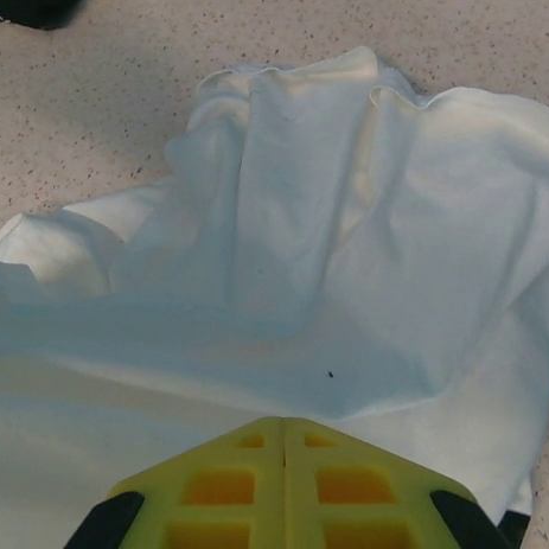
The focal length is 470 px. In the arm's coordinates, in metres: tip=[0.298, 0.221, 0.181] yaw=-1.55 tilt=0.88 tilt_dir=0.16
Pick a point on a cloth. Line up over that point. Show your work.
Cloth: at (364, 257)
Where the gripper would land: (338, 460)
Error right in the picture ≈ 0.022 m
Error up in the picture ≈ 0.100 m
Picture right, in the arm's axes = (cos(yaw), sin(yaw)) = (cos(-1.55), sin(-1.55)) = (0.021, -1.000)
Picture up, in the arm's axes = (-sin(yaw), cos(yaw)) = (1.000, 0.021)
Move = error right × picture right + error up × picture up = 0.022 × (0.021, -1.000) + 0.100 × (1.000, 0.021) = (0.100, -0.020) m
Goal = tip + move = (0.298, 0.221) + (0.100, -0.020) = (0.398, 0.201) m
Length of the move = √(0.100² + (-0.020)²) = 0.102 m
Lined up already (within 0.02 m)? 0.102 ≥ 0.02, so no
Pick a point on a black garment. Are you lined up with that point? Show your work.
Black garment: at (40, 4)
Where the gripper would land: (338, 460)
Error right in the picture ≈ -0.230 m
Error up in the picture ≈ 0.364 m
Picture right, in the arm's axes = (cos(yaw), sin(yaw)) = (cos(-1.55), sin(-1.55)) = (0.021, -1.000)
Picture up, in the arm's axes = (-sin(yaw), cos(yaw)) = (1.000, 0.021)
Move = error right × picture right + error up × picture up = -0.230 × (0.021, -1.000) + 0.364 × (1.000, 0.021) = (0.359, 0.238) m
Goal = tip + move = (0.298, 0.221) + (0.359, 0.238) = (0.657, 0.459) m
Length of the move = √(0.359² + 0.238²) = 0.431 m
Lined up (within 0.02 m)? 0.431 ≥ 0.02, so no
